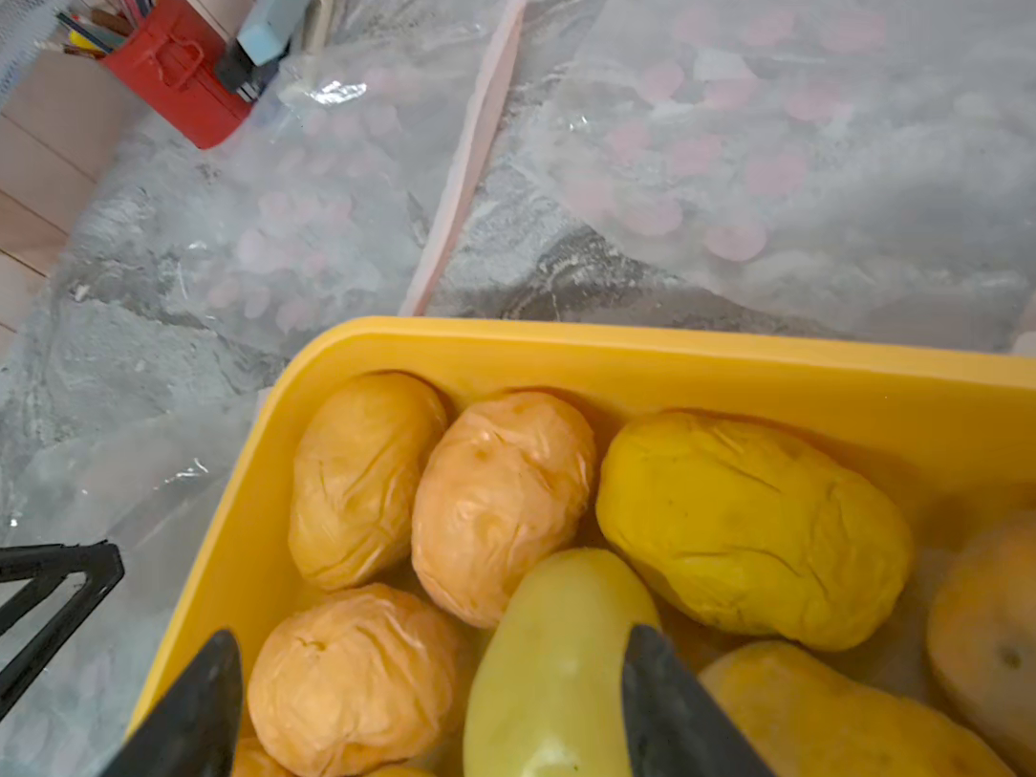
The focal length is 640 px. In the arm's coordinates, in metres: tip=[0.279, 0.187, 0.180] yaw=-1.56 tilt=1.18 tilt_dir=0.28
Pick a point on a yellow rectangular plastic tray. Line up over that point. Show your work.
Yellow rectangular plastic tray: pixel (973, 434)
Where the gripper would land: (715, 745)
Error right in the picture ≈ 0.092 m
Error up in the picture ≈ 0.060 m
Picture right, in the arm's axes = (cos(yaw), sin(yaw)) = (cos(-1.56), sin(-1.56)) = (0.011, -1.000)
Picture up, in the arm's axes = (-sin(yaw), cos(yaw)) = (1.000, 0.011)
Move = error right · picture right + error up · picture up = 0.092 · (0.011, -1.000) + 0.060 · (1.000, 0.011) = (0.061, -0.091) m
Target = tip + move = (0.279, 0.187) + (0.061, -0.091) = (0.340, 0.096) m
Distance to move = √(0.061² + (-0.091)²) = 0.110 m
Lined up to begin with (within 0.02 m)? 0.110 ≥ 0.02, so no
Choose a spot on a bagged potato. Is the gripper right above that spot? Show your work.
Bagged potato: pixel (507, 478)
Where the gripper would land: (715, 745)
Error right in the picture ≈ -0.041 m
Error up in the picture ≈ 0.073 m
Picture right, in the arm's axes = (cos(yaw), sin(yaw)) = (cos(-1.56), sin(-1.56)) = (0.011, -1.000)
Picture up, in the arm's axes = (-sin(yaw), cos(yaw)) = (1.000, 0.011)
Move = error right · picture right + error up · picture up = -0.041 · (0.011, -1.000) + 0.073 · (1.000, 0.011) = (0.073, 0.042) m
Target = tip + move = (0.279, 0.187) + (0.073, 0.042) = (0.352, 0.229) m
Distance to move = √(0.073² + 0.042²) = 0.084 m
Lined up (within 0.02 m)? 0.084 ≥ 0.02, so no
